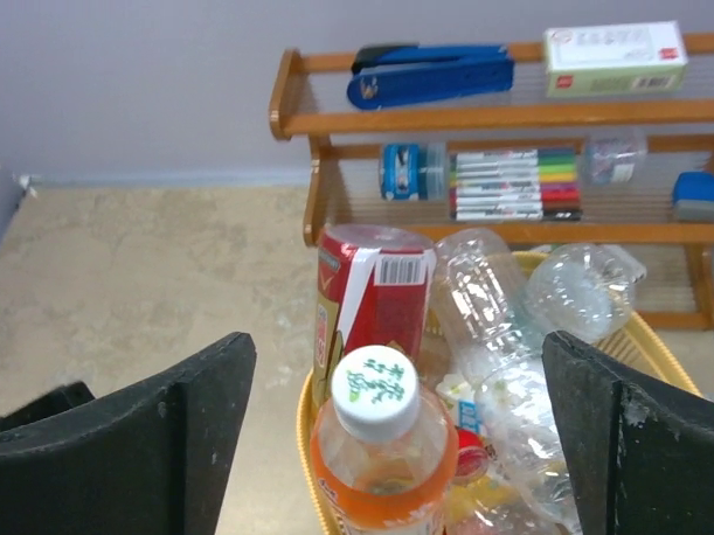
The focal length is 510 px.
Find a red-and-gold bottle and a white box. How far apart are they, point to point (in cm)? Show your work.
Red-and-gold bottle: pixel (372, 292), depth ≈ 29.0 cm
White box: pixel (614, 57), depth ≈ 42.6 cm
Gap in the image plane ≈ 28.0 cm
Depth gap = 42.6 − 29.0 = 13.6 cm
Straight-line distance = √(gap in the image plane² + depth gap²) = √(28.0² + 13.6²) = 31.1 cm
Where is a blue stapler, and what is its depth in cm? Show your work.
Pixel: (430, 75)
Edge pixels: (350, 80), (513, 61)
Size in pixels = √((513 − 350)² + (80 − 61)²) = 164 px
True size ≈ 14.8 cm
Distance = focal length × true size ÷ size in pixels = 510 × 14.8 ÷ 164 = 46.0 cm
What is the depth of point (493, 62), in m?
0.45
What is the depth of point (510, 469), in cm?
29.3
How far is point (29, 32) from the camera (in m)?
0.63
